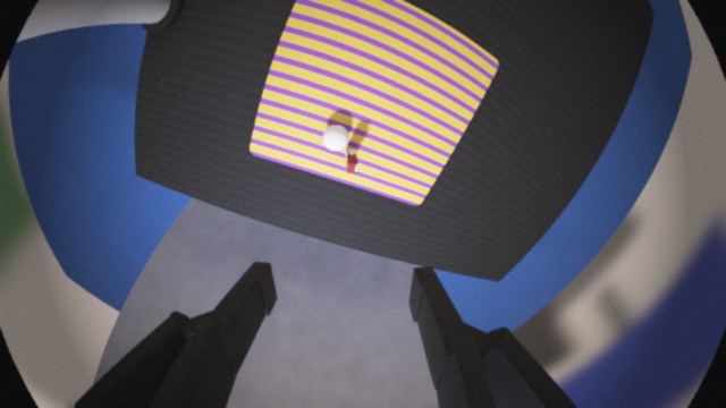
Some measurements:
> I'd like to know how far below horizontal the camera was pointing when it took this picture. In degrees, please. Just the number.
55
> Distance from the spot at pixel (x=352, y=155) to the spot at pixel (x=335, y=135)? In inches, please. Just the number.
1.7
